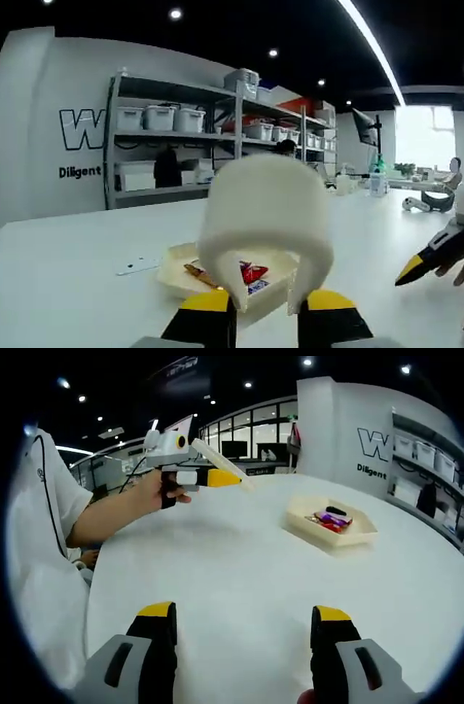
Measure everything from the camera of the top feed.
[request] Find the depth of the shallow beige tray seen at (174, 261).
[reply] Somewhere near 0.33 m.
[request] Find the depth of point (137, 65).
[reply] Somewhere near 2.37 m.
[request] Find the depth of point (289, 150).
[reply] Somewhere near 2.34 m.
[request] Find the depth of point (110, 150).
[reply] Somewhere near 1.73 m.
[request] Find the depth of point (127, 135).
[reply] Somewhere near 1.84 m.
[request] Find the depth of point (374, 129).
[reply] Somewhere near 1.88 m.
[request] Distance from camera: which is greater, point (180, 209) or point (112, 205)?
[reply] It's point (112, 205).
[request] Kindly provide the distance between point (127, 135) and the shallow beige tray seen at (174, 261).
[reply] The distance is about 1.82 m.
